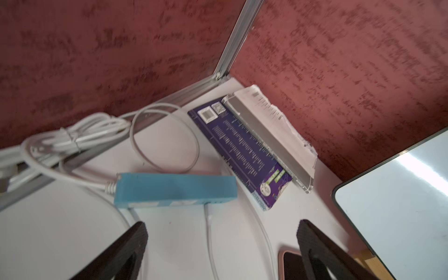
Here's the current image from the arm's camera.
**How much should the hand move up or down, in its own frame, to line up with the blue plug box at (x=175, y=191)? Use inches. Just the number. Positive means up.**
-2.6

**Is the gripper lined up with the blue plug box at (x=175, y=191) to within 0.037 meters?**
No

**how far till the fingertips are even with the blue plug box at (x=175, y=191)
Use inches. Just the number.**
3.7

